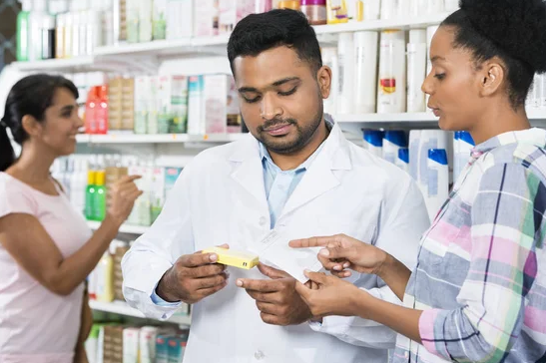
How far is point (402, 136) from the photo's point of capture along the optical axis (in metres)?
2.70

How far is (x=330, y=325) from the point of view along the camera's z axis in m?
1.59

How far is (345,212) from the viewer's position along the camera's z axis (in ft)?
5.67

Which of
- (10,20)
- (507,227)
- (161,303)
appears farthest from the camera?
(10,20)

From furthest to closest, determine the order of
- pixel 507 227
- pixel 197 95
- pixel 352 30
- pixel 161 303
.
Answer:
1. pixel 197 95
2. pixel 352 30
3. pixel 161 303
4. pixel 507 227

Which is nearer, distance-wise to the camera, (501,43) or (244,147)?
(501,43)

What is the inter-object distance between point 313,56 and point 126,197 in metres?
1.36

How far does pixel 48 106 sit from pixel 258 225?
5.22ft

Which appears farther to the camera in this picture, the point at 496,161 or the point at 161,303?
the point at 161,303

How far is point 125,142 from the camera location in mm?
3781

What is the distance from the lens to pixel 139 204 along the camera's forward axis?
352cm

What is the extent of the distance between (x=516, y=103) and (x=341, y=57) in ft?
5.08

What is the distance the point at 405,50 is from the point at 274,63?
1.14 metres

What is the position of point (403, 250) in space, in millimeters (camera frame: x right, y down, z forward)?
(306, 162, 1674)

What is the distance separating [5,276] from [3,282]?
1.2 inches

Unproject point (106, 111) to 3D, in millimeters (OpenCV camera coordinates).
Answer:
(-861, -364, 3710)

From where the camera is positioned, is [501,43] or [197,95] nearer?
[501,43]

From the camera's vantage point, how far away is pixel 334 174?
176cm

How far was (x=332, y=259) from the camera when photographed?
1.51m

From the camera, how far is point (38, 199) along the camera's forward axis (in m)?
2.80

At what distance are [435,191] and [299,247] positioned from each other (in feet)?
3.64

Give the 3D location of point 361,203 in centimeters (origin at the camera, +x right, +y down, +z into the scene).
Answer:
(21, 5, 173)

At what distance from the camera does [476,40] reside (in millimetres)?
1274
